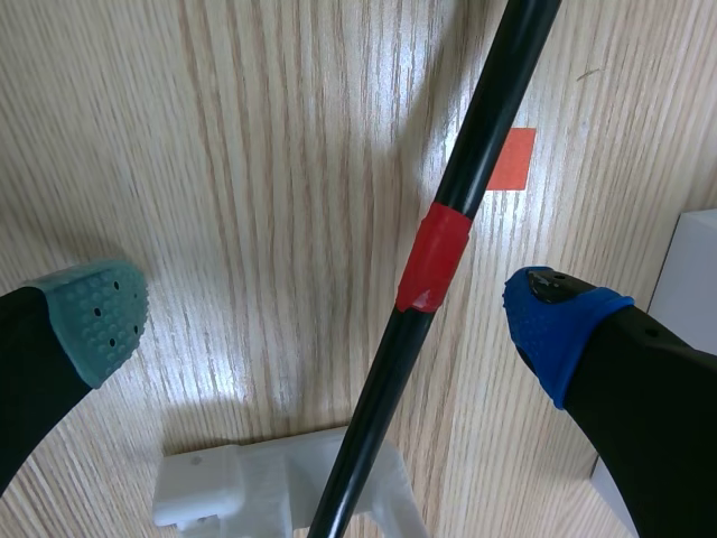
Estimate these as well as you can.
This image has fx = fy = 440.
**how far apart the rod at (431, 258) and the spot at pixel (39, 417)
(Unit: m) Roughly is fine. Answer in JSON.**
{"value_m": 0.09}

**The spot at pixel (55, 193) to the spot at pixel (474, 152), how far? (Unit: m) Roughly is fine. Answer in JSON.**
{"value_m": 0.10}

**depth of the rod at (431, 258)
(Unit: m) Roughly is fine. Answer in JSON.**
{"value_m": 0.11}

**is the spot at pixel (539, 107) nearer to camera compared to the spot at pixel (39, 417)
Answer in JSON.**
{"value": false}

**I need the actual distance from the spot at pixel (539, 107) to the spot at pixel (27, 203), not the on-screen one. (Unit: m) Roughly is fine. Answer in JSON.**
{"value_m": 0.14}

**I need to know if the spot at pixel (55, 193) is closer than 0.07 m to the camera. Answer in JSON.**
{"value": false}

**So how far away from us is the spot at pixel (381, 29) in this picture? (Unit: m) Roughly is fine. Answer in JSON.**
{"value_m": 0.11}

